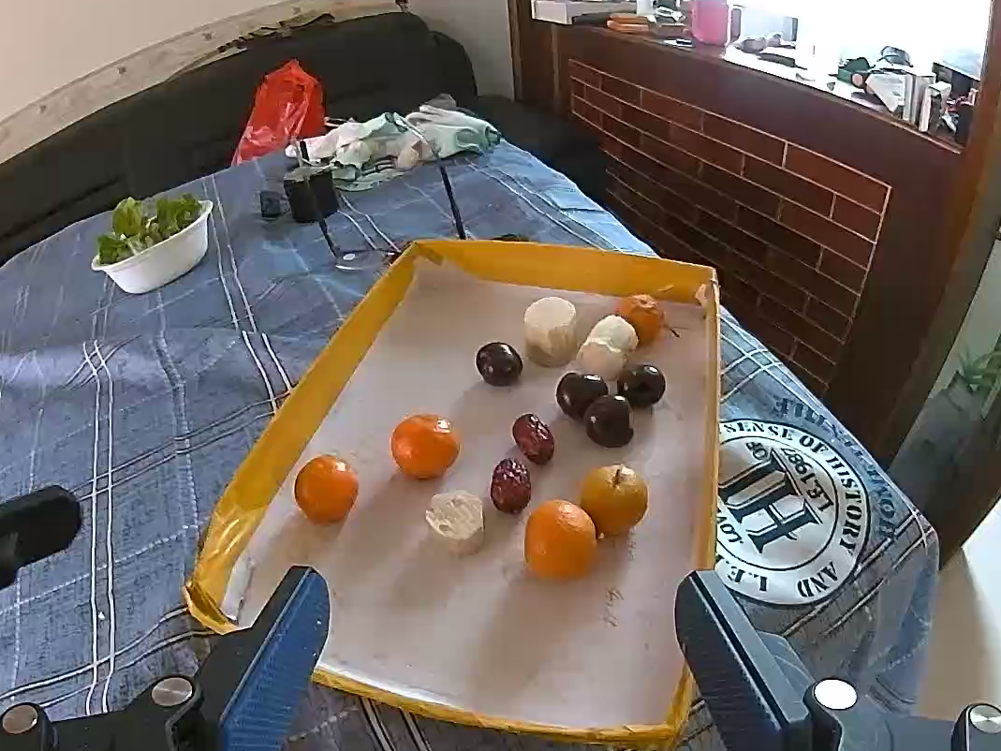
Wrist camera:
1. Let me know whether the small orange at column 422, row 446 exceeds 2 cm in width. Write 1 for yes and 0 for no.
1
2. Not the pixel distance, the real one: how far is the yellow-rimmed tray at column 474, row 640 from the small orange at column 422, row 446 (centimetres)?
About 10.6 cm.
